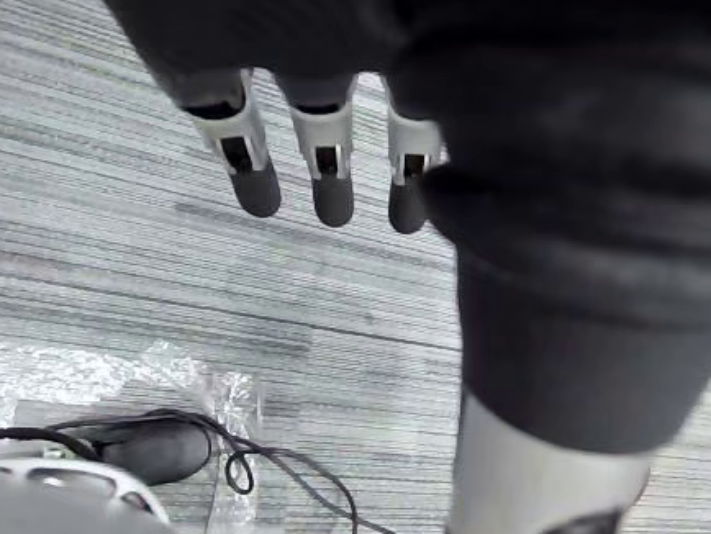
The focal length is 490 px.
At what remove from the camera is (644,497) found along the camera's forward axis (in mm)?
709

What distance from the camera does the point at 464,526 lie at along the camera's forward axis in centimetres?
7.3

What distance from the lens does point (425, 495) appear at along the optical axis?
1.963 feet

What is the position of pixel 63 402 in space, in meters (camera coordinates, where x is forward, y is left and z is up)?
(0.513, 0.292, -0.137)

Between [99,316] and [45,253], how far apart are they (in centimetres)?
8.1

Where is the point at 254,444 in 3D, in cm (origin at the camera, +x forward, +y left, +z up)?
(54.9, 11.2, -19.9)

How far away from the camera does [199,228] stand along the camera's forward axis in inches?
22.54

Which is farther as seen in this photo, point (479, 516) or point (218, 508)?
point (218, 508)

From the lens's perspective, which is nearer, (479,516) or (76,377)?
(479,516)

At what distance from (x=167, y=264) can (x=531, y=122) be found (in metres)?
0.556

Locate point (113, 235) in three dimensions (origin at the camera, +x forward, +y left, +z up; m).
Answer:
(0.548, 0.254, 0.032)

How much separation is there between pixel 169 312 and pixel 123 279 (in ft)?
0.185

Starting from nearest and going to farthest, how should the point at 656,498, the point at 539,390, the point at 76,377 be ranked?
the point at 539,390 → the point at 76,377 → the point at 656,498

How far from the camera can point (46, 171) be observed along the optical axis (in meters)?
0.540

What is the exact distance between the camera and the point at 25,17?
0.556 m

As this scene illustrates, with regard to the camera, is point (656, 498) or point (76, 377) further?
point (656, 498)

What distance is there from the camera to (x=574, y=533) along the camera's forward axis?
0.063 metres

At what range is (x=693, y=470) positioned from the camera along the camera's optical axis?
0.746 metres

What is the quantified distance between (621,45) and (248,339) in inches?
21.87

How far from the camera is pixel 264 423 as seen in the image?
55.7cm

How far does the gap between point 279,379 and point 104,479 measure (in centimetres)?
29.7

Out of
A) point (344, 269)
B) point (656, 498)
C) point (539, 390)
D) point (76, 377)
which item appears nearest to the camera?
point (539, 390)

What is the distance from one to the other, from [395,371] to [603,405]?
22.48 inches
